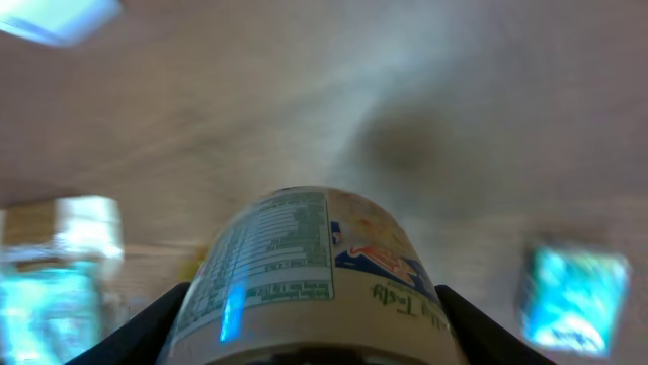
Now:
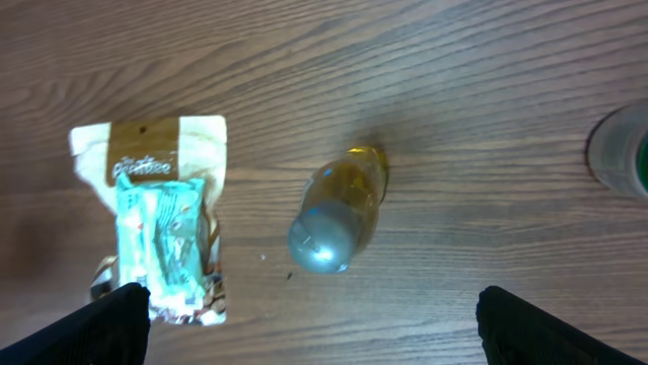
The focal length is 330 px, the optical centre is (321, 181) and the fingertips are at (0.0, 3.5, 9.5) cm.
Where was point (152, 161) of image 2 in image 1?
[32, 249]
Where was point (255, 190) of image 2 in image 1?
[146, 264]
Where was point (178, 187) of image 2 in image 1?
[61, 273]
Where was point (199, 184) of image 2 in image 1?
[85, 266]
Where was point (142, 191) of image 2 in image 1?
[20, 282]
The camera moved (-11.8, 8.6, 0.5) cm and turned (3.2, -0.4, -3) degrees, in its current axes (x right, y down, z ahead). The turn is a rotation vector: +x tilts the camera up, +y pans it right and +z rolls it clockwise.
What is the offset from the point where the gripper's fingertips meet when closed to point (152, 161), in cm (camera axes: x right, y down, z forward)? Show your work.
Match in image 1: (32, 249)
Lens distortion: small
Corrected for the turn = (32, 249) rotated by (-3.2, 0.4, 3) degrees = (29, 253)
Parallax in x = 29 - 152 = -123 px
Pixels from centre = 29 - 321 = -292 px
Depth = (focal length * move right - pixels from centre * move ahead) / parallax = (330 * (-11.8) - (-292) * 0.5) / (-123) = (-3894 - (-146)) / (-123) = -3748 / (-123) = 30.5 cm
Right of the camera = (x - centre x) * depth / focal length = (152 - 321) * 30.5 / 330 = -15.6 cm
Down from the camera = (y - centre y) * depth / focal length = (161 - 181) * 30.5 / 330 = -1.8 cm
From the fingertips = (right, down, depth) - fingertips = (-15.6, -1.8, 30.5) - (0.0, 3.5, 9.5) = (-15.6, -5.3, 21.0) cm
Between the fingers? no
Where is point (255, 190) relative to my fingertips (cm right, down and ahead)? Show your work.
Match in image 1: (146, 264)
Lens distortion: small
Corrected for the turn = (146, 264) rotated by (-3.2, 0.4, 3) degrees = (142, 274)
Parallax in x = 142 - 255 = -113 px
Pixels from centre = 142 - 321 = -179 px
Depth = (focal length * move right - pixels from centre * move ahead) / parallax = (330 * (-11.8) - (-179) * 0.5) / (-113) = (-3894 - (-89.5)) / (-113) = -3804.5 / (-113) = 33.7 cm
Right of the camera = (x - centre x) * depth / focal length = (255 - 321) * 33.7 / 330 = -6.7 cm
Down from the camera = (y - centre y) * depth / focal length = (190 - 181) * 33.7 / 330 = 0.9 cm
From the fingertips = (right, down, depth) - fingertips = (-6.7, 0.9, 33.7) - (0.0, 3.5, 9.5) = (-6.7, -2.6, 24.2) cm
Between the fingers? no
